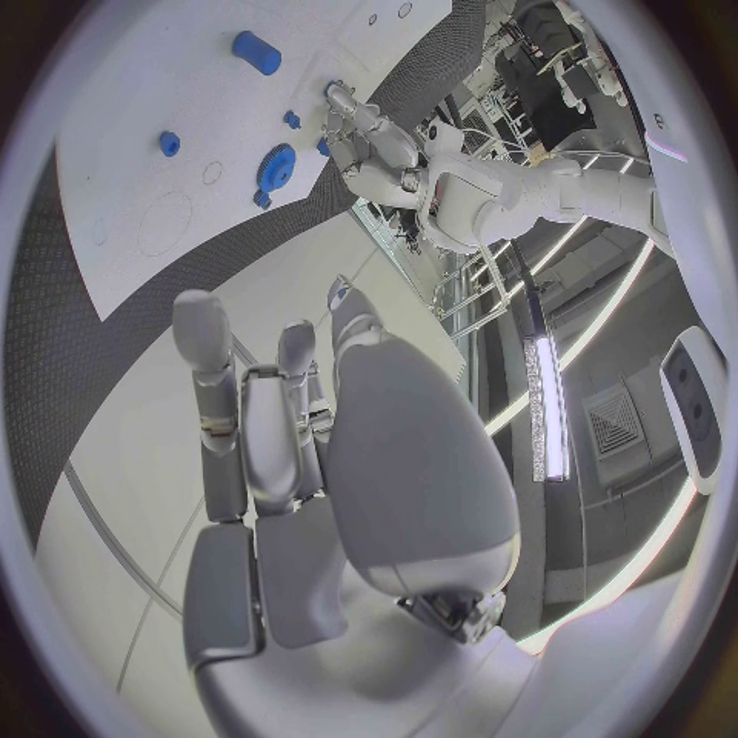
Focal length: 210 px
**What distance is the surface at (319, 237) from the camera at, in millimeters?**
The surface at (319, 237) sits about 1019mm away.

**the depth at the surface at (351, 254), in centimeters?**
About 112.1cm.

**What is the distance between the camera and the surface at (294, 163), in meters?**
Depth: 0.231m.

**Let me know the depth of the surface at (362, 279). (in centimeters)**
The camera is 113.1cm from the surface at (362, 279).

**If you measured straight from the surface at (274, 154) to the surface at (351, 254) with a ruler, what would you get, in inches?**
About 38.3in apart.

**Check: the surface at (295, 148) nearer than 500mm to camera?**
yes

